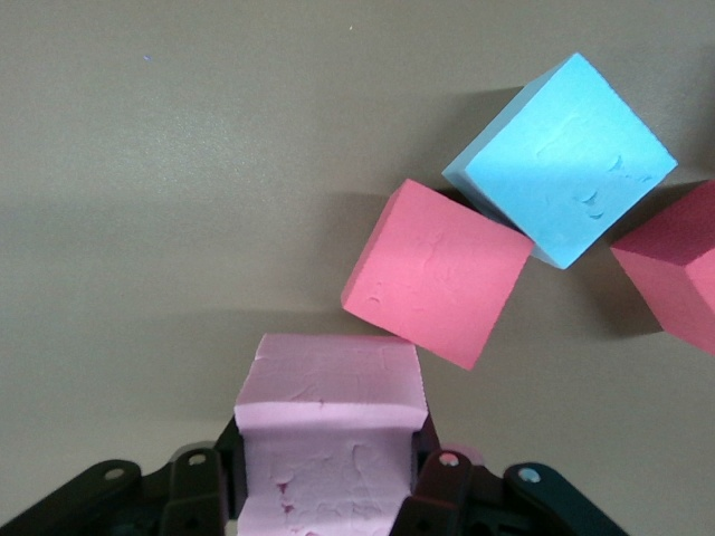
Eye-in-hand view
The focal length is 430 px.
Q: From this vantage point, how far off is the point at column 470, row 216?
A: 17.6 cm
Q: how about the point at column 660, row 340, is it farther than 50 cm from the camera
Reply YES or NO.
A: NO
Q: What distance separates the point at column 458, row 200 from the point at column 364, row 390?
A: 13.1 cm
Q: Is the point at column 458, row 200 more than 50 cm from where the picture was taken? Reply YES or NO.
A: NO
